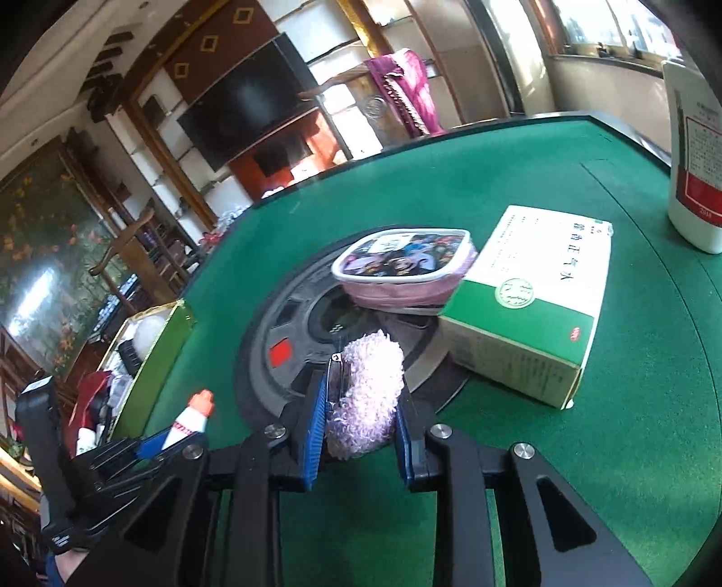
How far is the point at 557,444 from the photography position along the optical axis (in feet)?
0.31

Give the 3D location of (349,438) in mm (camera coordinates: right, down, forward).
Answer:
(-3, 48, 94)

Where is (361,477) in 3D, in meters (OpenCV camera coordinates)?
(0.003, 0.091, 0.130)

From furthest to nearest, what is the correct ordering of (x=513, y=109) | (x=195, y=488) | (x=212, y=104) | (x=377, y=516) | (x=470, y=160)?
(x=212, y=104) → (x=513, y=109) → (x=470, y=160) → (x=377, y=516) → (x=195, y=488)

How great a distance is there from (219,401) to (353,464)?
151 millimetres

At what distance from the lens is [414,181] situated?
348 mm

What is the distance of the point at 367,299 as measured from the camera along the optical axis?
0.19 m

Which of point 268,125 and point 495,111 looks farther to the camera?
point 268,125

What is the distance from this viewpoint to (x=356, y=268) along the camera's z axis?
199mm

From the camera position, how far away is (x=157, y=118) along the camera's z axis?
68.54 inches

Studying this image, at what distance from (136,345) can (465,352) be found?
386 millimetres

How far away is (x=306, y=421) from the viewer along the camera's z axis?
0.09 meters

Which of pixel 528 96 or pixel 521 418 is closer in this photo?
pixel 521 418

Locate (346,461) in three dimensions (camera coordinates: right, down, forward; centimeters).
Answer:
(-0.6, 8.7, 14.0)

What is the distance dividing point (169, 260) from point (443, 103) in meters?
1.94

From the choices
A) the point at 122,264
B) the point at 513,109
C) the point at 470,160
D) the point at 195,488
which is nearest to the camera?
the point at 195,488

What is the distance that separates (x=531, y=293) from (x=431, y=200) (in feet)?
0.72

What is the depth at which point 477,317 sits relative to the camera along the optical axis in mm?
115

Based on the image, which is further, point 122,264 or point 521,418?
point 122,264

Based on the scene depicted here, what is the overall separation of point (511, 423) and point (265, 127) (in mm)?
2375

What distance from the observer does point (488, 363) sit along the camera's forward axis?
0.12m

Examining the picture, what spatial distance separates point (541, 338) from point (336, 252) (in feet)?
0.79

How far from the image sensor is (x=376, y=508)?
0.11 meters
